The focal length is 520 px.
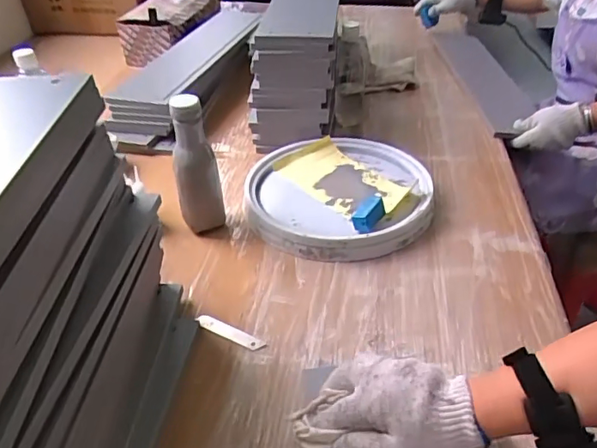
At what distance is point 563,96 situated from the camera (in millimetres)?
1221

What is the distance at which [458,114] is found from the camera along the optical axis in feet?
3.877

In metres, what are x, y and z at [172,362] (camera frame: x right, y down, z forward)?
(-0.148, 0.164, 0.615)

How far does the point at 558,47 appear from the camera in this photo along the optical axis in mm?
1191

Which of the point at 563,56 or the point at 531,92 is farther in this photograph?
the point at 531,92

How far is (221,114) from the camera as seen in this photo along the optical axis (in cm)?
141.8

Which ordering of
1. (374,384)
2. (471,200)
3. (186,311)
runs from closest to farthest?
1. (374,384)
2. (186,311)
3. (471,200)

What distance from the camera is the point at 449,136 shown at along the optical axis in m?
1.065

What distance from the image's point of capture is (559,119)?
40.11 inches

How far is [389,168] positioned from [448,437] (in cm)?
57.5

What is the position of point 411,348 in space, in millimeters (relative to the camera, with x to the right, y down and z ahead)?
(134, 148, 608)

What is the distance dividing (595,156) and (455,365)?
732mm

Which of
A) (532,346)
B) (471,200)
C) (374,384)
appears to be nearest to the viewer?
(374,384)

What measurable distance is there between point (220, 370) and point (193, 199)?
11.26 inches

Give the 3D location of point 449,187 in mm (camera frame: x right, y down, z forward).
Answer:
(263, -62, 904)

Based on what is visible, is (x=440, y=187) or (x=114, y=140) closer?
(x=440, y=187)

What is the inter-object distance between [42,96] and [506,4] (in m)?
1.403

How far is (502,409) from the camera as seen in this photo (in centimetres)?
40.6

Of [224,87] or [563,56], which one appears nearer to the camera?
[563,56]

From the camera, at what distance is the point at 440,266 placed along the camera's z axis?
2.360ft

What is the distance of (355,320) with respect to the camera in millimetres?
650

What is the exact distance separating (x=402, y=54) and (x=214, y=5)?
2.035 feet

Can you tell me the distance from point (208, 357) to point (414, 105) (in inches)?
34.33
